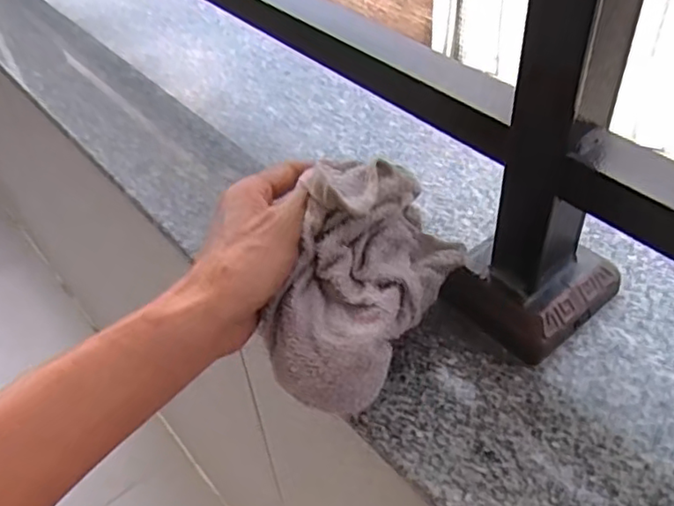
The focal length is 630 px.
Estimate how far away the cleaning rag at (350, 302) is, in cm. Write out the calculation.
Edges: (413, 175), (276, 382)
Real size ≈ 15.4 cm
Apparent size = √((413 - 276)² + (382 - 175)²) = 248 px
Distance from the camera = focal length × real size / apparent size = 630 × 15.4 / 248 = 39.1 cm
